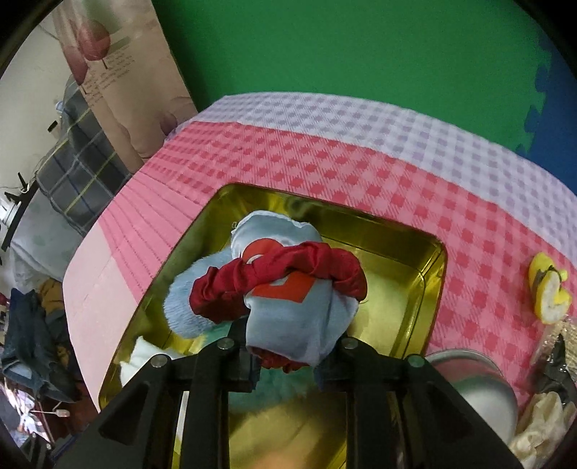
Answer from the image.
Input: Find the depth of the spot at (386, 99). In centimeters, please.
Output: around 27.4 cm
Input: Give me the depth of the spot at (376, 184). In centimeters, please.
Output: around 20.2 cm
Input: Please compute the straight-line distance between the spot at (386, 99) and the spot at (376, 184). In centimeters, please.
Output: around 20.0 cm
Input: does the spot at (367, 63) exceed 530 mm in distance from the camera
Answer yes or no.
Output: no
